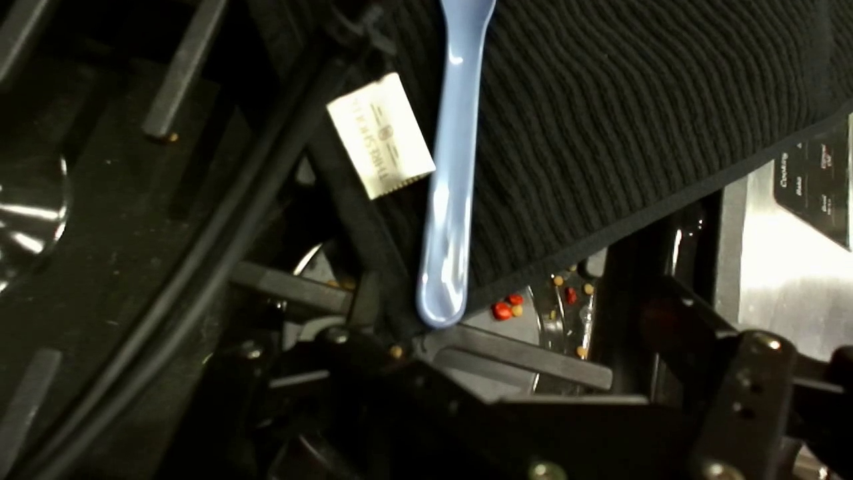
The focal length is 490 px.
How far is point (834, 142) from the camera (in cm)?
30.4
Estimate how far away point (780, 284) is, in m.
0.255
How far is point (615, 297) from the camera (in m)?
0.265
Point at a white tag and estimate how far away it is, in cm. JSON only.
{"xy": [380, 137], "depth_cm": 18.3}
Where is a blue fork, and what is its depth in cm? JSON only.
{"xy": [456, 153], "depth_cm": 18.5}
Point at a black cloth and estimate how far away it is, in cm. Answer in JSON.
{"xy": [632, 133], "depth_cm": 20.6}
